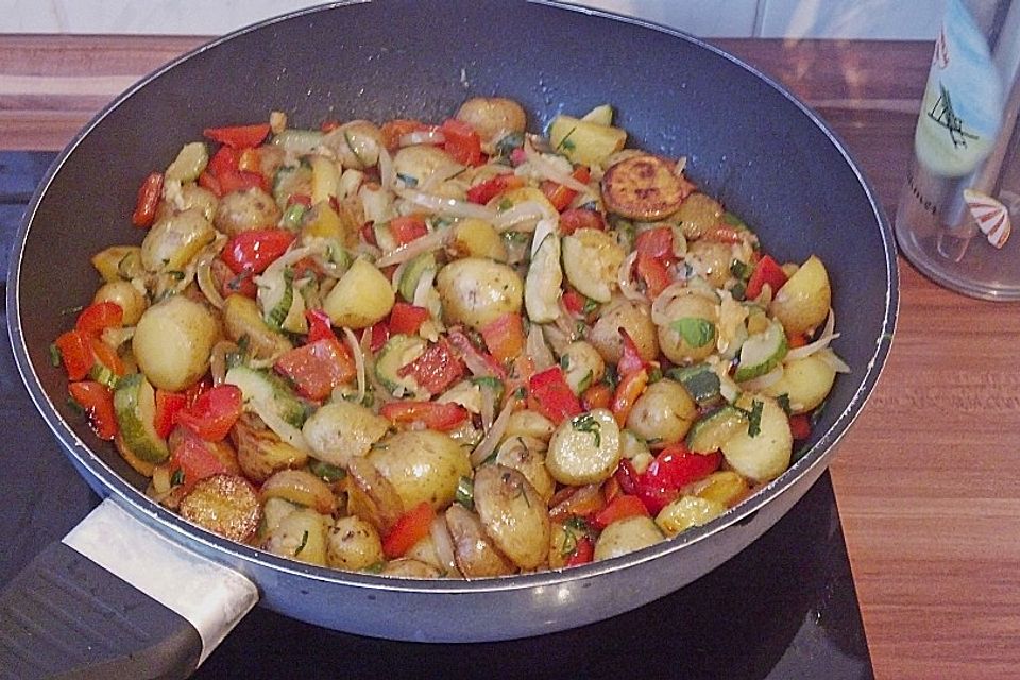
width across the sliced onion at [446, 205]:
7 mm.
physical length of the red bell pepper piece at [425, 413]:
30 mm.
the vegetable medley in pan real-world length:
273 mm.
